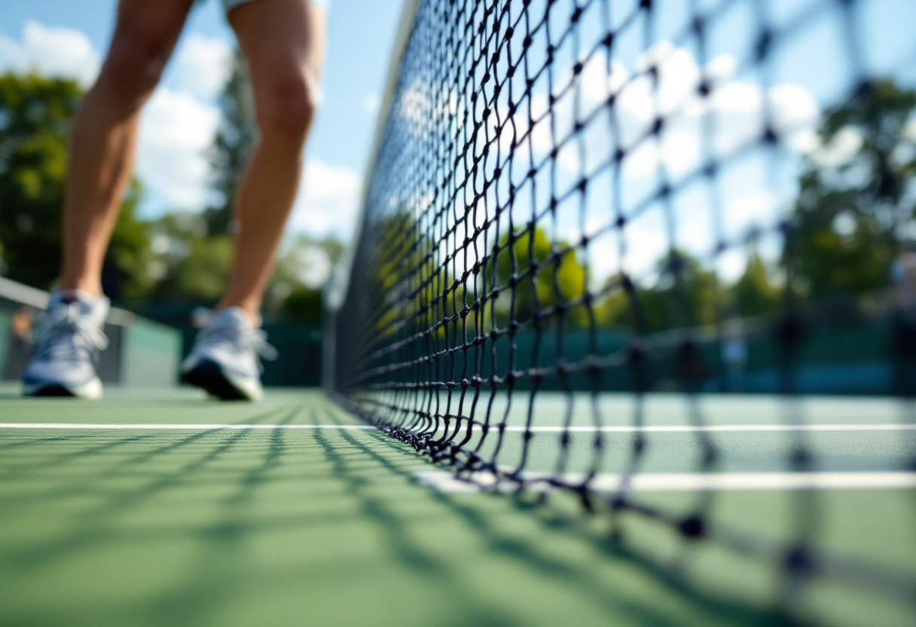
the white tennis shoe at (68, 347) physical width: 0.084 m.
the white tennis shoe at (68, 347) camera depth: 1.183 m.
